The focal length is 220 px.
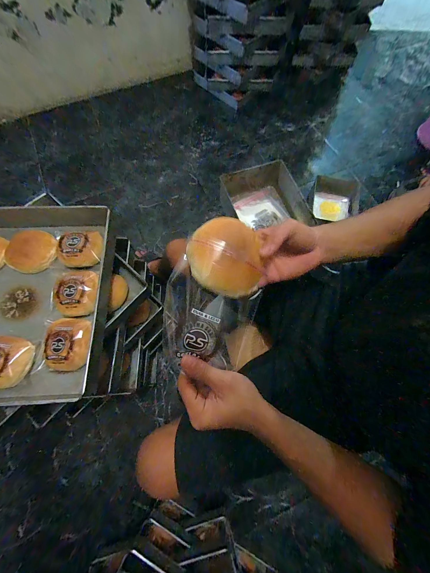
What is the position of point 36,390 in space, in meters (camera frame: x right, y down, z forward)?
(-0.339, 0.197, 0.415)

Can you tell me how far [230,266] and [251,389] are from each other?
0.158 m

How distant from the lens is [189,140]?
1226mm

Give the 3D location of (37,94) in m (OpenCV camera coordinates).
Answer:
(-1.092, -1.180, 1.400)

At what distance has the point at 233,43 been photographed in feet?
3.801

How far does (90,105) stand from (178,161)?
0.564 meters

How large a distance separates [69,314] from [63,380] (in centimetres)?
13.0

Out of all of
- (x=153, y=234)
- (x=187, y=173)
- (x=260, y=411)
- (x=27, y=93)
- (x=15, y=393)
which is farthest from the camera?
(x=27, y=93)

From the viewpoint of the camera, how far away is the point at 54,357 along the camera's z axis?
40.7 cm

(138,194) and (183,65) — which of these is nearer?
(138,194)

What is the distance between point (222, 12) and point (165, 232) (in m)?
1.037

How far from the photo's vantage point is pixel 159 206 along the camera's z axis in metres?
1.171

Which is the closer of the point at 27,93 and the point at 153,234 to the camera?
the point at 153,234

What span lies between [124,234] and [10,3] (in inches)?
50.19

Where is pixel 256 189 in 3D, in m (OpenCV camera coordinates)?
(0.138, -0.321, 0.748)

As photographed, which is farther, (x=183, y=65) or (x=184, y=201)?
(x=183, y=65)

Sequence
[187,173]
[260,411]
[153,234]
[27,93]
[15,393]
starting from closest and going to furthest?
[260,411]
[15,393]
[153,234]
[187,173]
[27,93]

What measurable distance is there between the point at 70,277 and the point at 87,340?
0.143 m

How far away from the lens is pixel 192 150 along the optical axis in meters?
1.207

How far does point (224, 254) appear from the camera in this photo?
0.263 metres

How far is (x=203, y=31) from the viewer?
1.254 metres

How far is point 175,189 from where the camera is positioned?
4.076 feet

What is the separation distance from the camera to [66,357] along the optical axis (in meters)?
0.410
